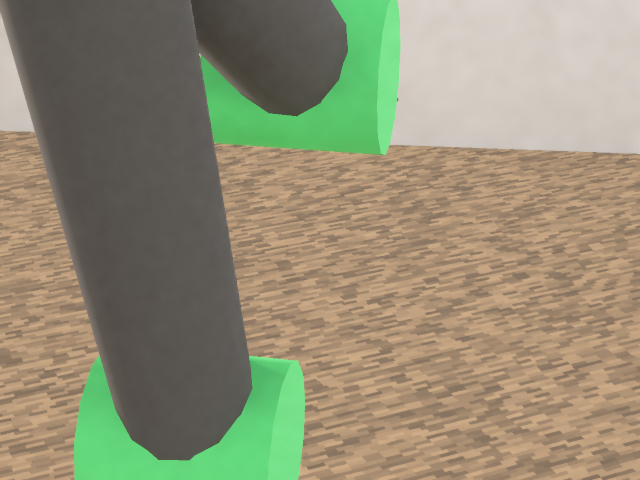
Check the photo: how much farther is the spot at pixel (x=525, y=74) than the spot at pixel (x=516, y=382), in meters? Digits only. 1.01
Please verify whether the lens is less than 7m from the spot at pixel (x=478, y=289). yes
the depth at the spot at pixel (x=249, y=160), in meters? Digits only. 3.69
